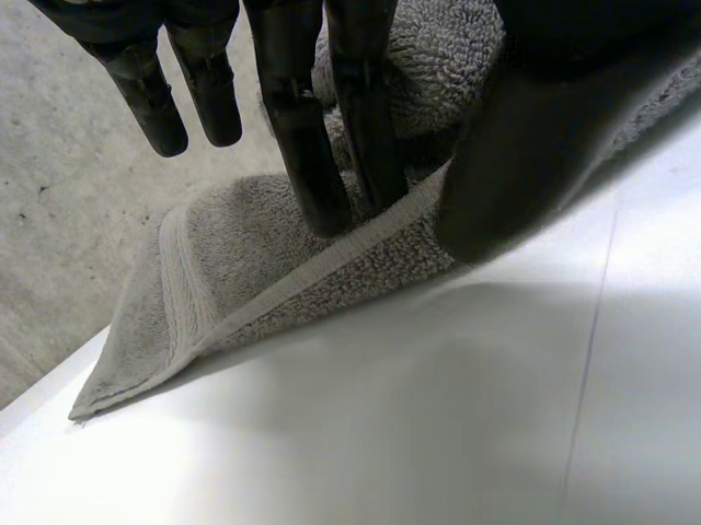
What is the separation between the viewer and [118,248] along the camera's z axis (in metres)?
0.542

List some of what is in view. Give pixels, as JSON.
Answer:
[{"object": "towel", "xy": [220, 264]}]

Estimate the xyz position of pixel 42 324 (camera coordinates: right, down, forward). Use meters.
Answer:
(-0.343, 0.065, 0.472)

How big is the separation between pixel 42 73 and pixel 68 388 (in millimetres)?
393

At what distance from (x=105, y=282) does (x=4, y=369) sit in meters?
0.133

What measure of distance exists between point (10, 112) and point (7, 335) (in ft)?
0.827

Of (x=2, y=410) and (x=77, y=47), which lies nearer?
(x=2, y=410)

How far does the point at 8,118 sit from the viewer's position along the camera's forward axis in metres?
0.482

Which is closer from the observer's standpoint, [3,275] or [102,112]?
[3,275]

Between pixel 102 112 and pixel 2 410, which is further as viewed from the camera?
pixel 102 112

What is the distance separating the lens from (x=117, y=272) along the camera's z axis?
536 millimetres

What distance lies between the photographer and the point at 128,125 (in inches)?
22.66

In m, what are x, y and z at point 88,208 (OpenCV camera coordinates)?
(-0.324, -0.071, 0.524)

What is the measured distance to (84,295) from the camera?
506 millimetres

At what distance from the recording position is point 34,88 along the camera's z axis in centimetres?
50.5

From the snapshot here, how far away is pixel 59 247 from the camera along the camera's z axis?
496mm

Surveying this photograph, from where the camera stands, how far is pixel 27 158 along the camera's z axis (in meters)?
0.488

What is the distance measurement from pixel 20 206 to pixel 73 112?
13.9 cm
